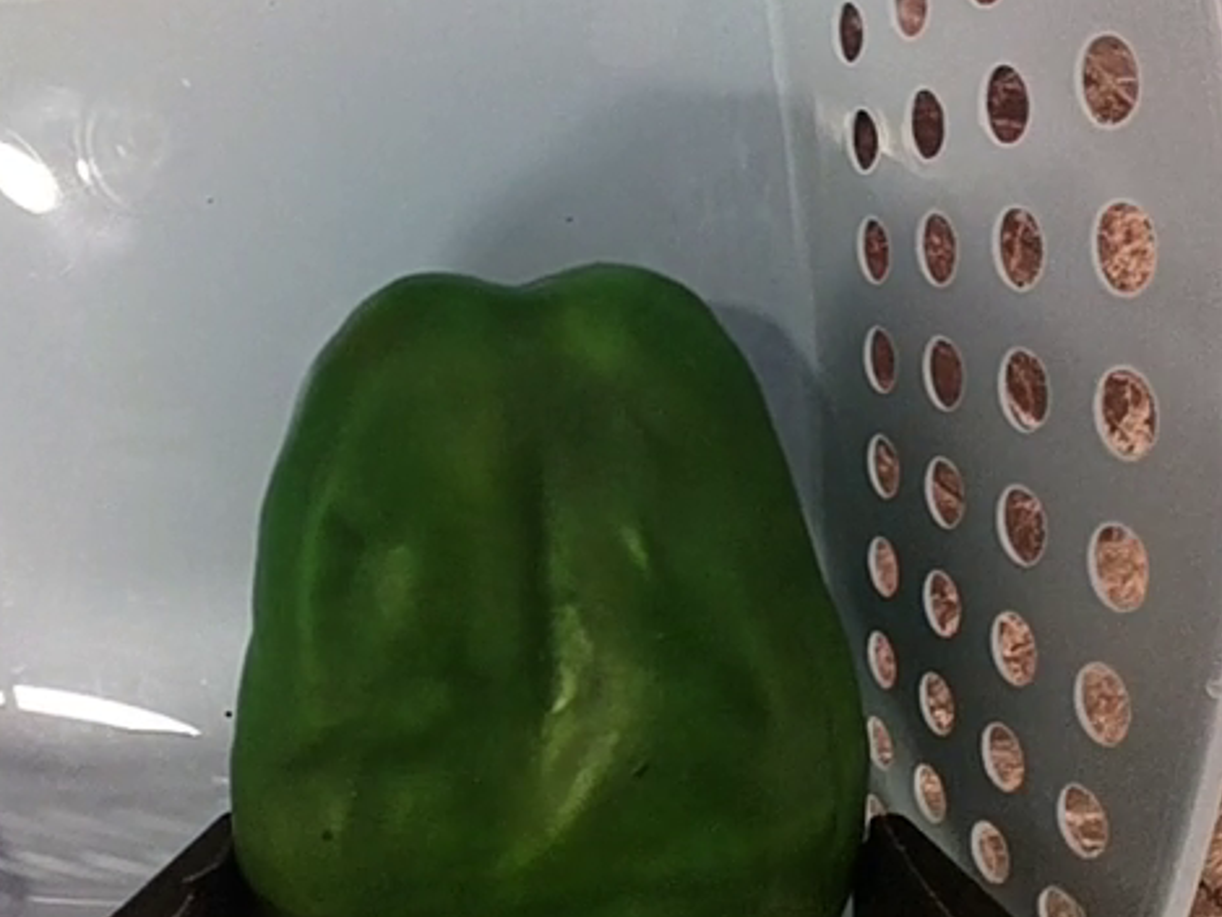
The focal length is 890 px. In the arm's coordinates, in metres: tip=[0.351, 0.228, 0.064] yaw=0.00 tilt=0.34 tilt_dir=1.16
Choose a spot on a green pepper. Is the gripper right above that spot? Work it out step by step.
Green pepper: pixel (548, 738)
Going straight down, the gripper lands at: (565, 868)
Error right in the image ≈ -0.003 m
Error up in the image ≈ 0.028 m
Image right, in the arm's axes = (cos(yaw), sin(yaw)) = (cos(0.00), sin(0.00)) = (1.000, 0.000)
Image up, in the arm's axes = (-sin(yaw), cos(yaw)) = (0.000, 1.000)
Move = error right × image right + error up × image up = -0.003 × (1.000, 0.000) + 0.028 × (0.000, 1.000) = (-0.003, 0.028) m
New position = tip + move = (0.351, 0.228) + (-0.003, 0.028) = (0.348, 0.256) m
Distance to move = √((-0.003)² + 0.028²) = 0.028 m
Lined up (within 0.02 m)? 0.028 ≥ 0.02, so no
